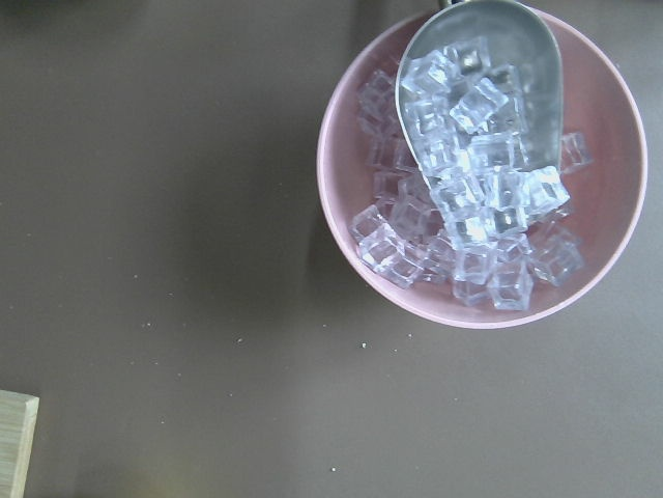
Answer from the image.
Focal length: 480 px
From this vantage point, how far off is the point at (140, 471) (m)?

0.378

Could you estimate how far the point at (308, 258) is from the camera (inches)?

15.1

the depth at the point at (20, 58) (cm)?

39.0

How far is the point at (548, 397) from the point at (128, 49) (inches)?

17.3

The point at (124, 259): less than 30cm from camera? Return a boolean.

false

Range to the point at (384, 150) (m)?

0.355

